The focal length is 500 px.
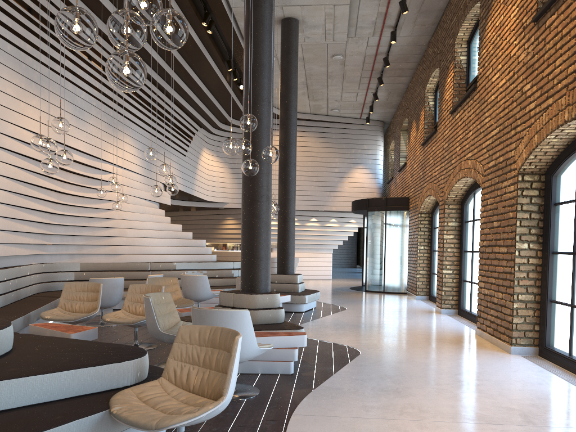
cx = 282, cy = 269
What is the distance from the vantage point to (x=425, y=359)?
5.75m

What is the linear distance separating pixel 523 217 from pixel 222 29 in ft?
25.5

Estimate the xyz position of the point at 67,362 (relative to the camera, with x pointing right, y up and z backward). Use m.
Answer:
(-1.29, -0.56, -2.97)

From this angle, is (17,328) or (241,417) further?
(17,328)

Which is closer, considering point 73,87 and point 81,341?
point 81,341

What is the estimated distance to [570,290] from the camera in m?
5.43

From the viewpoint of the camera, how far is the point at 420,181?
12.4m

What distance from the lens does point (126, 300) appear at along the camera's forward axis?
6397 mm

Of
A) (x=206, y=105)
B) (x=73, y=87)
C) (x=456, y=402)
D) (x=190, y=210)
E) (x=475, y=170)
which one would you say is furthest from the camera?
(x=190, y=210)

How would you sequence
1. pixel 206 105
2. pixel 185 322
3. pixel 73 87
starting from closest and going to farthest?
pixel 185 322 < pixel 73 87 < pixel 206 105

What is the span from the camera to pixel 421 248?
1264 cm

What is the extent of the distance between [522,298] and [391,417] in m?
3.23

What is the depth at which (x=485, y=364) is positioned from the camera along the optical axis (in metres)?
5.51

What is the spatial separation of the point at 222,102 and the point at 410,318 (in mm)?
9770

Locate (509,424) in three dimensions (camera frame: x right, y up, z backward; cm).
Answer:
(166, -113, -361)

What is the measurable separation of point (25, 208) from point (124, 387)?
18.8 feet

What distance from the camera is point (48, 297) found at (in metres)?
8.34

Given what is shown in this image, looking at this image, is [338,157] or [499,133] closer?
[499,133]

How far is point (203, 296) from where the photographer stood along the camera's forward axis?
8891 millimetres

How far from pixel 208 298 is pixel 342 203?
10.7 meters

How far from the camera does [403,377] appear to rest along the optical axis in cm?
489

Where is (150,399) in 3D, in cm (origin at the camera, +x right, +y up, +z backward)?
(-77, -75, -288)

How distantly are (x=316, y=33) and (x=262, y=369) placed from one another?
868 centimetres
